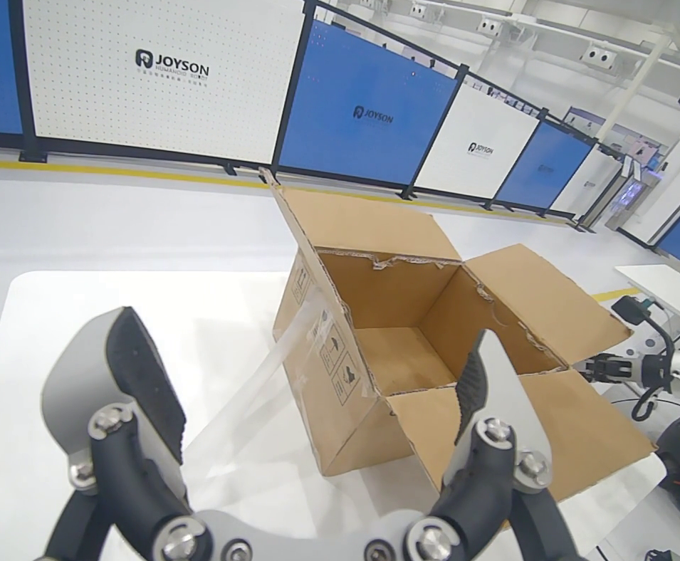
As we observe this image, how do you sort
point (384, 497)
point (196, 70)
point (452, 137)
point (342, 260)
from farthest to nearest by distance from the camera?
point (452, 137), point (196, 70), point (342, 260), point (384, 497)

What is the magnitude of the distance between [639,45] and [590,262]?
3.407 meters

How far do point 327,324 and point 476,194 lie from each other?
13.172ft

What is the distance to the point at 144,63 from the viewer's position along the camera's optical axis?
6.174 ft

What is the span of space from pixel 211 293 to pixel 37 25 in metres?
2.063

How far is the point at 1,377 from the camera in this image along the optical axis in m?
0.323

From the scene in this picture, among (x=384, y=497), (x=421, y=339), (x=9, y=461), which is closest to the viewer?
(x=9, y=461)

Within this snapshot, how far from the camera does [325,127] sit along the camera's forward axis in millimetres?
2660

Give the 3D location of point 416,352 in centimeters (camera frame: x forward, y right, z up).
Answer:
(60.1, 13.5, -12.7)

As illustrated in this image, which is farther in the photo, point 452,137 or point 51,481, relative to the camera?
point 452,137

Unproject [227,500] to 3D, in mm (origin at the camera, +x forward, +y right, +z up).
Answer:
(314, -114, -224)

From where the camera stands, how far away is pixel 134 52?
6.000ft

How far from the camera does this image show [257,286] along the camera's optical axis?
2.013 ft

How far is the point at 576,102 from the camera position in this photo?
17.170 feet

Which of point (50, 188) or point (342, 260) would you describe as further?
point (50, 188)

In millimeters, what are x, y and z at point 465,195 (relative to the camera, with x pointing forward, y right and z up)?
(3907, 1347, 914)

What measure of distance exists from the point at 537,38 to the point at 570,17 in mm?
503

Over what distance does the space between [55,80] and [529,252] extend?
2380 mm

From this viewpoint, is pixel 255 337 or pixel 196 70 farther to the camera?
pixel 196 70

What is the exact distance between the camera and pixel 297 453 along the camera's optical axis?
1.254 feet

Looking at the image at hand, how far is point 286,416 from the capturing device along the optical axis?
41.9 centimetres

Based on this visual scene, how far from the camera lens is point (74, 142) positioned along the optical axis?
1.915m

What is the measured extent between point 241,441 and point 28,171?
2251mm
